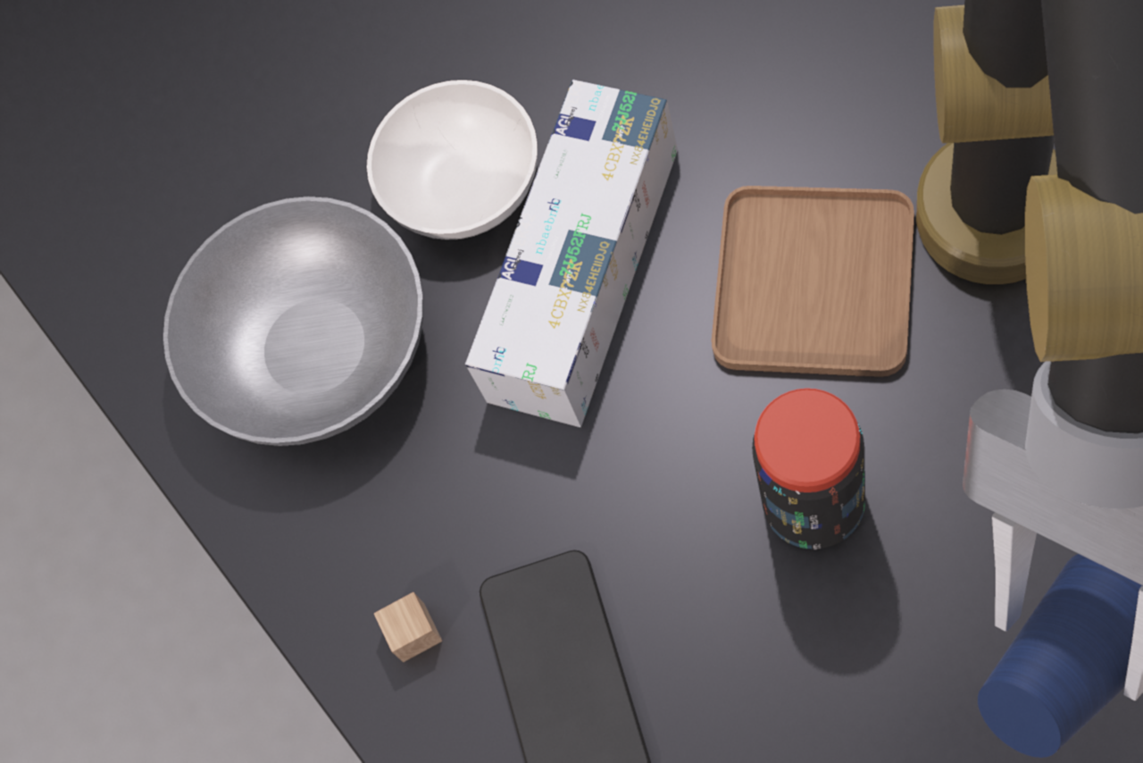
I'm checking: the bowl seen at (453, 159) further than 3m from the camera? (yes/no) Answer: No.
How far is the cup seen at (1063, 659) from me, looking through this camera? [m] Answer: Around 0.87m.
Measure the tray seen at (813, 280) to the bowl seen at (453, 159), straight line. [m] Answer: Around 0.28m.
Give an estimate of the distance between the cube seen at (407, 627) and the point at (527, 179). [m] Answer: Around 0.32m.
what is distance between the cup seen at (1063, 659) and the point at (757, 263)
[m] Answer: Around 0.41m.
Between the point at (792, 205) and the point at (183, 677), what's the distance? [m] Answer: Around 1.06m.
